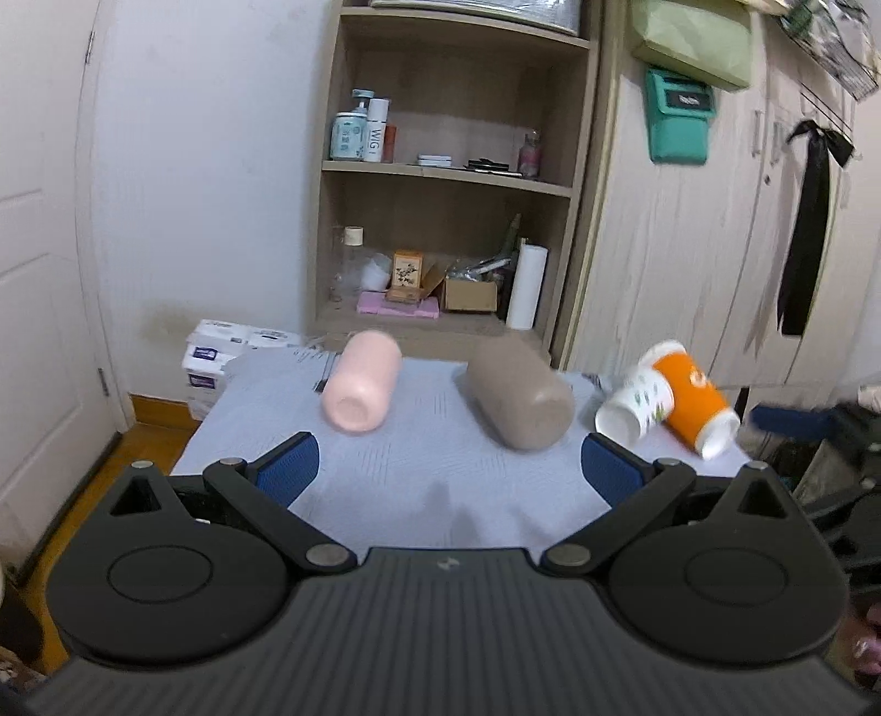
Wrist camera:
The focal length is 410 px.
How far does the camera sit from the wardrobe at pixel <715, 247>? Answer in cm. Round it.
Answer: 68 cm
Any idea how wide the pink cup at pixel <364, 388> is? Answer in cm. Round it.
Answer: 6 cm
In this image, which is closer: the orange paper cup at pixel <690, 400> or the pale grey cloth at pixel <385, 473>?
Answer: the pale grey cloth
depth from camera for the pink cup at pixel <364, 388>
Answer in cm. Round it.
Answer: 33 cm
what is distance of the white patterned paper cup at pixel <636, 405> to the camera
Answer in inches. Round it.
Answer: 14 in
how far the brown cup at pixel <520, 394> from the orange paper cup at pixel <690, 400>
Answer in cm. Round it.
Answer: 21 cm
